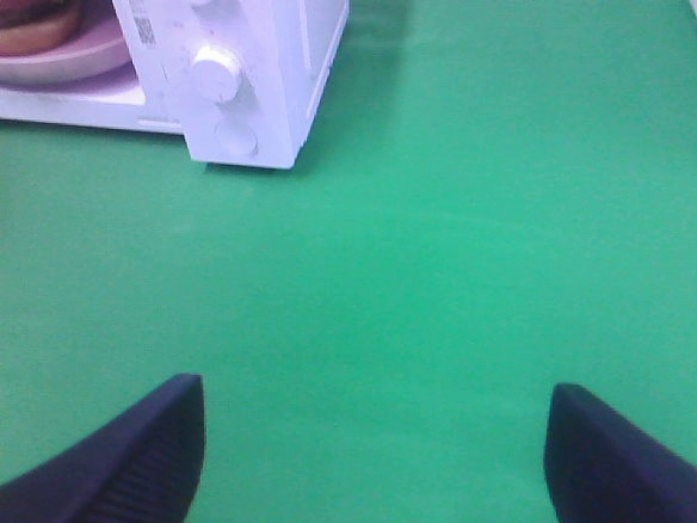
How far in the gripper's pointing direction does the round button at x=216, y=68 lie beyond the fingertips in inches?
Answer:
About 14.2 inches
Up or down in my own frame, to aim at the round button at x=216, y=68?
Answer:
Up
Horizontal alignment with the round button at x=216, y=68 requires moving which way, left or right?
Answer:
Left
